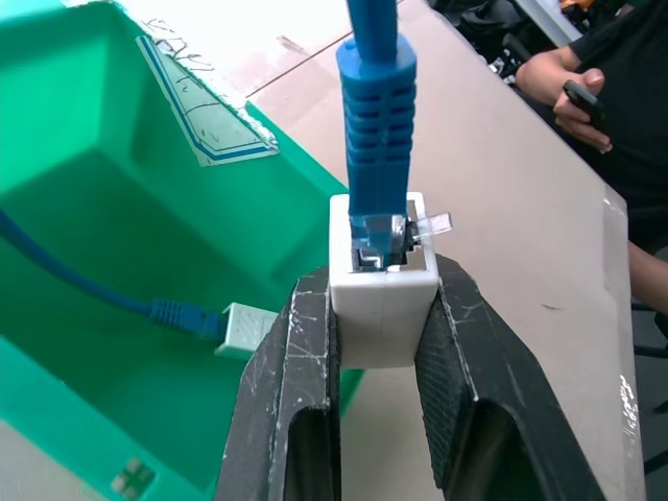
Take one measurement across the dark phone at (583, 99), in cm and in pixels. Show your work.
Real size ≈ 9.0 cm
Edge pixels: (567, 81), (604, 122)
Size in the image = √((604 - 567)² + (122 - 81)²) = 55 px
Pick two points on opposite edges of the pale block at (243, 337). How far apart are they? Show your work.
Real size ≈ 2.3 cm
Edge pixels: (239, 358), (251, 307)
Size in the image = √((251 - 239)² + (358 - 307)²) = 52 px
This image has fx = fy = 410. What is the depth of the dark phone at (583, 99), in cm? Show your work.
Distance = focal length × real size / size in the image = 410 × 9.0 / 55 = 67.1 cm
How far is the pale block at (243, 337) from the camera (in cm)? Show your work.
Distance = focal length × real size / size in the image = 410 × 2.3 / 52 = 18.1 cm
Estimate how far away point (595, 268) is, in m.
0.405
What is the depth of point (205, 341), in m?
0.188
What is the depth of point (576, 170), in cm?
52.1
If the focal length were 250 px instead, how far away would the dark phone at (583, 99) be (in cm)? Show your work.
Distance = focal length × real size / size in the image = 250 × 9.0 / 55 = 40.9 cm
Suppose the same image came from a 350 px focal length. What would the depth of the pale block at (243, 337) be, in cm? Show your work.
Distance = focal length × real size / size in the image = 350 × 2.3 / 52 = 15.5 cm
